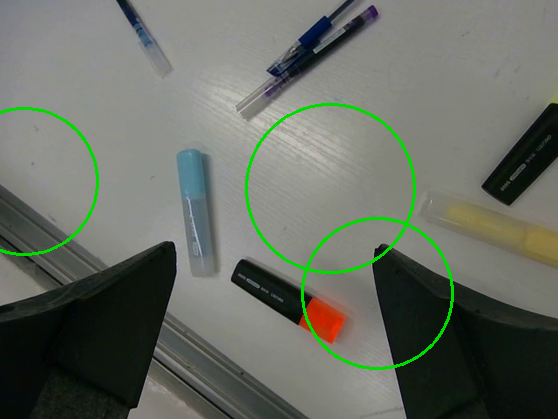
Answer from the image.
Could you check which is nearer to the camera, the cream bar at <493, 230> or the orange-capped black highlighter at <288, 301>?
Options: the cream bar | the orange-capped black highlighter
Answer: the cream bar
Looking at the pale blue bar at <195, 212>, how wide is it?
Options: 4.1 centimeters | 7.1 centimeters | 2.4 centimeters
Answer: 2.4 centimeters
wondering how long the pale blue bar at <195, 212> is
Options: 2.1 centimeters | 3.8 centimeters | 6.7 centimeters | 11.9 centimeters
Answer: 11.9 centimeters
